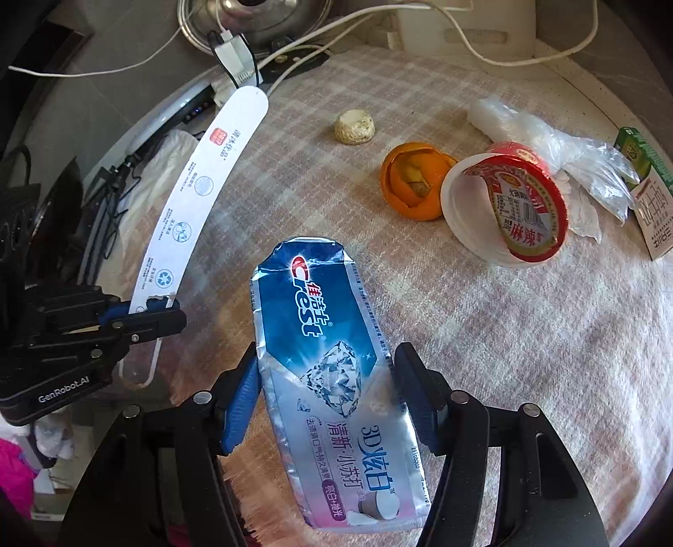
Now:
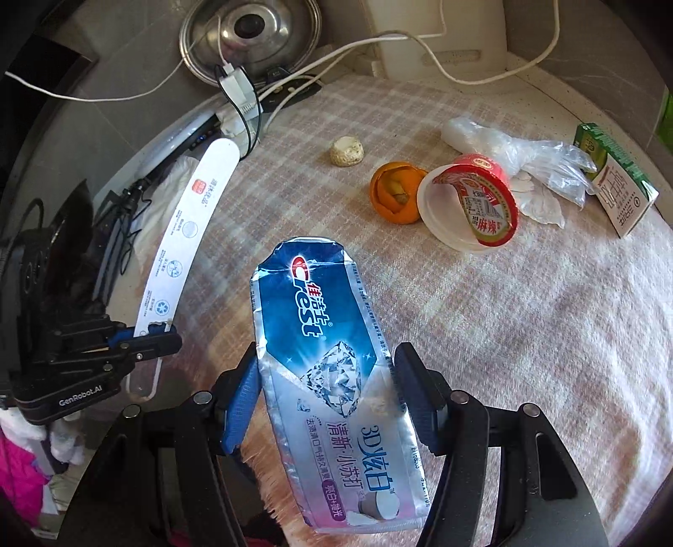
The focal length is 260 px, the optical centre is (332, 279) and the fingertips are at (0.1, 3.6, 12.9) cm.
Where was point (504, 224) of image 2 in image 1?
[547, 237]
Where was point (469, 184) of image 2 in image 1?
[507, 179]
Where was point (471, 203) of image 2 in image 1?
[504, 202]
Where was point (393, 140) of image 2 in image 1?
[410, 117]
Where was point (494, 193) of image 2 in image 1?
[544, 198]
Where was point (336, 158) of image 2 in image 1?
[342, 134]
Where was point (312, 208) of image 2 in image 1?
[309, 193]
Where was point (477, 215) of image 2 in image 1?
[510, 219]
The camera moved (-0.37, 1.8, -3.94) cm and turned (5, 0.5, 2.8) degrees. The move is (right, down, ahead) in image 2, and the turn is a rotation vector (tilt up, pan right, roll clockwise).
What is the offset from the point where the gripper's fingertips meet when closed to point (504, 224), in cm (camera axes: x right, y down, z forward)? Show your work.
Same point in image 1: (547, 237)
Lens distortion: too large to triangulate
Depth ≈ 14.1 cm
Right of the camera ≈ 11.3 cm
Down from the camera ≈ -3.6 cm
From the fingertips = (right, down, depth) - fingertips = (11.3, -3.6, 14.1) - (0.1, 3.6, 12.9) = (11.2, -7.2, 1.2) cm
Would closing now pinch that exact spot? no
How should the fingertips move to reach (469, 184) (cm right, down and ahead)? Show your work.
Same point in image 1: (507, 179)
Lens distortion: too large to triangulate
Depth ≈ 15.9 cm
Right of the camera ≈ 9.8 cm
Down from the camera ≈ -6.9 cm
From the fingertips = (right, down, depth) - fingertips = (9.8, -6.9, 15.9) - (0.1, 3.6, 12.9) = (9.7, -10.5, 3.0) cm
Would closing now pinch that exact spot? no
